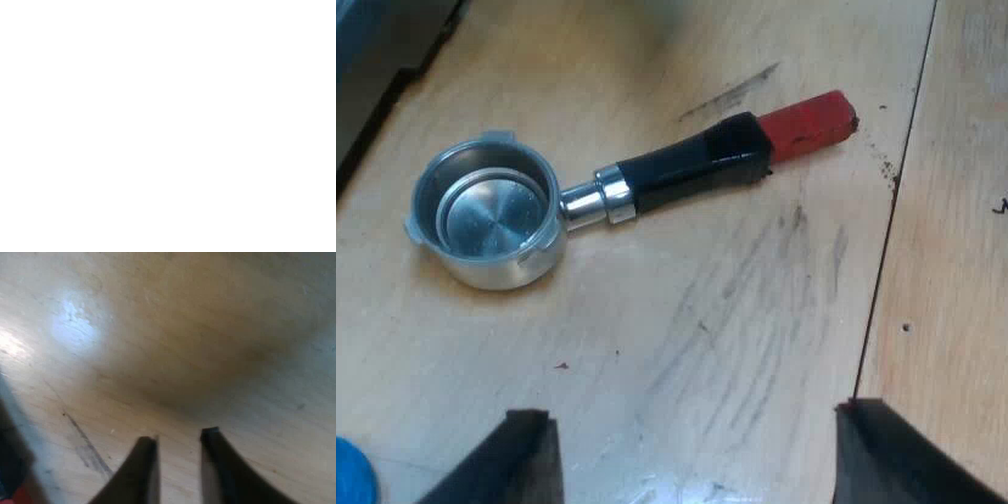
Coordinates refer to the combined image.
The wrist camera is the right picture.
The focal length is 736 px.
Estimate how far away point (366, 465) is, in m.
0.280
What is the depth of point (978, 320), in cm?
33.5
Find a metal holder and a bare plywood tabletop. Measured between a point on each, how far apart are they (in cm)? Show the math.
Metal holder: at (625, 187), depth ≈ 32.7 cm
Bare plywood tabletop: at (746, 350), depth ≈ 32.2 cm
Difference in the image plane ≈ 9.0 cm
Depth difference = 32.7 − 32.2 = 0.5 cm
Distance = √(difference in the image plane² + depth difference²) = √(9.0² + 0.5²) = 9.0 cm
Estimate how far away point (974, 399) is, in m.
0.318
